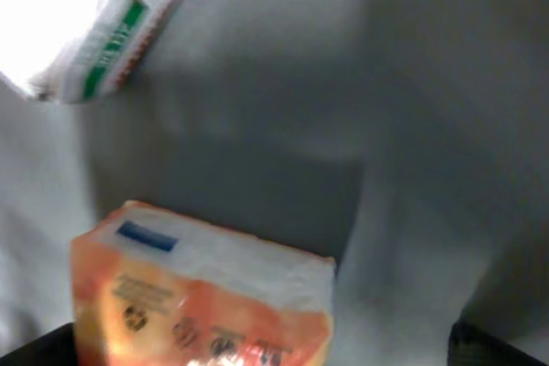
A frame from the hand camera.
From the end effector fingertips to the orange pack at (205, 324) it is 1.2 inches.
